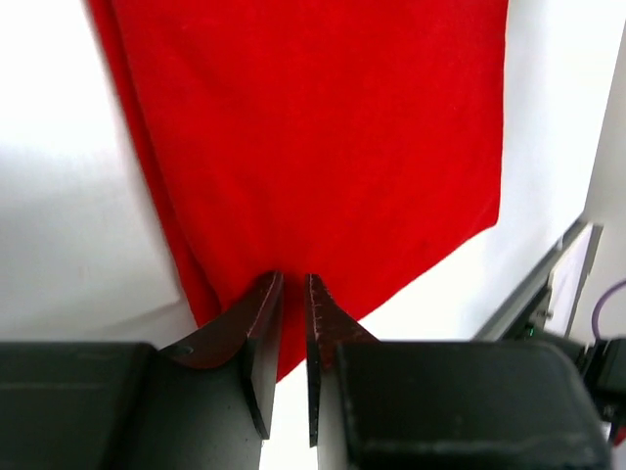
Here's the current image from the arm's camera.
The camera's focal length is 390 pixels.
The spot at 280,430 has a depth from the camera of 0.182 metres.
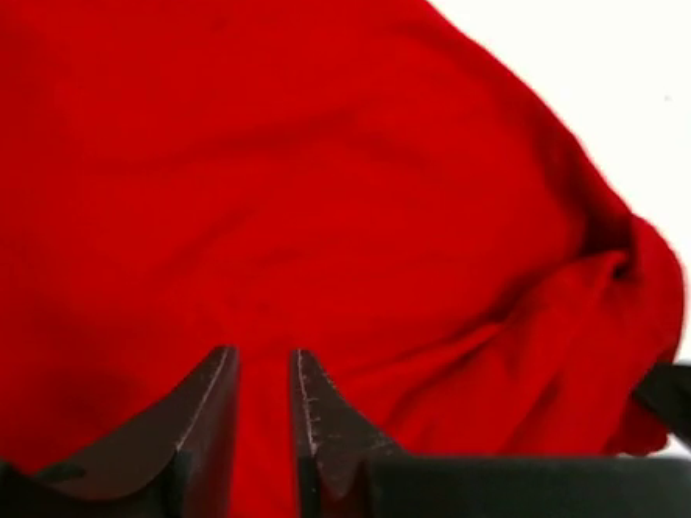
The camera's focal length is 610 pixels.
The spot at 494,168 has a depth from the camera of 0.325 metres.
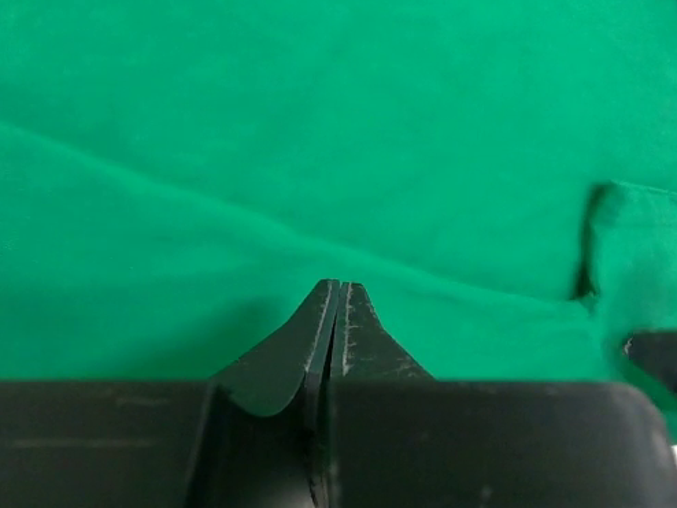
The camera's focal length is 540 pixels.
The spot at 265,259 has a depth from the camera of 0.165 metres.
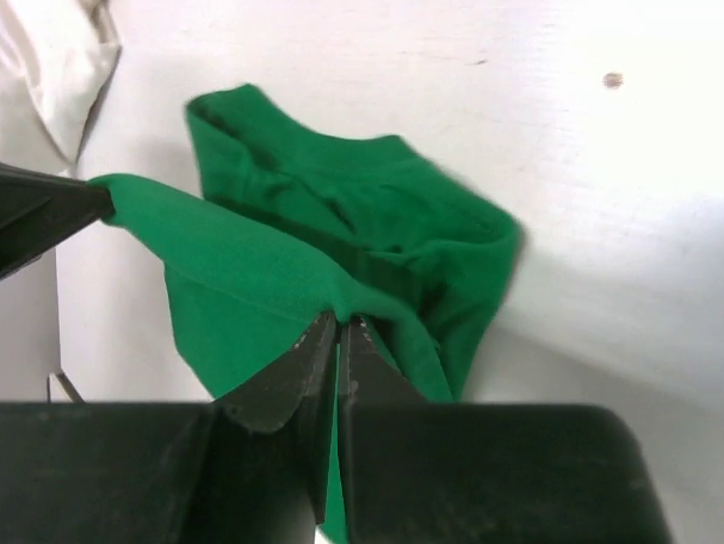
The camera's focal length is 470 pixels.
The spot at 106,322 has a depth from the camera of 0.572 metres.
